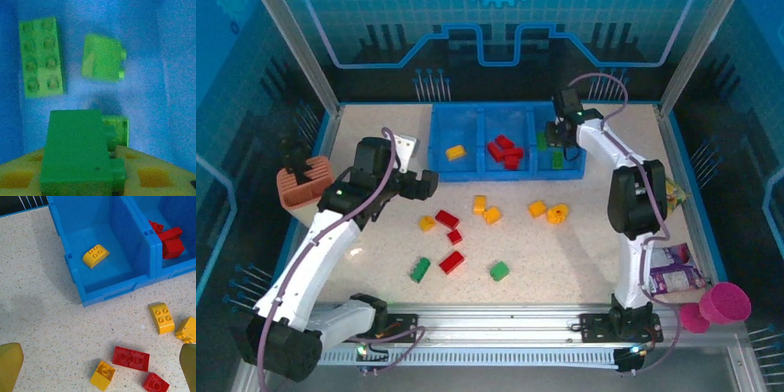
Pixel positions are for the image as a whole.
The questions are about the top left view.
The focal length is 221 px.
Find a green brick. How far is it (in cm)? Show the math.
Pixel: (77, 153)
Opposite edges: (42, 159), (121, 159)
Apparent span = 121 - 42 = 79 px
Actual span ≈ 2.4 cm
Depth = focal length × actual span / apparent span = 221 × 2.4 / 79 = 6.7 cm
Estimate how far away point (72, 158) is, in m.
0.066
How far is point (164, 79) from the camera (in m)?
0.183
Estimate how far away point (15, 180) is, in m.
0.071
